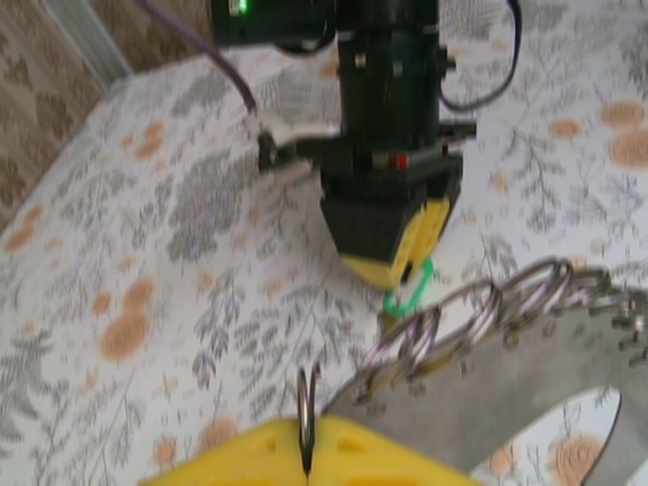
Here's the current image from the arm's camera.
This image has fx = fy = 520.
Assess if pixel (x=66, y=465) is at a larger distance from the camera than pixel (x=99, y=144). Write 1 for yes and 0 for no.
0
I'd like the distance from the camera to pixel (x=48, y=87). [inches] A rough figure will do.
29 inches
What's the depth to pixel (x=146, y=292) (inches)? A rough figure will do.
17 inches
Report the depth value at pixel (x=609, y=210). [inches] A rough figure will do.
13 inches
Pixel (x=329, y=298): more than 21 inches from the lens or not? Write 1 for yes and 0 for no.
0
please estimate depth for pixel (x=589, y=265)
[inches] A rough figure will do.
12 inches
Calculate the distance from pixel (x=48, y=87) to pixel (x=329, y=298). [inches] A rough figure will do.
24 inches
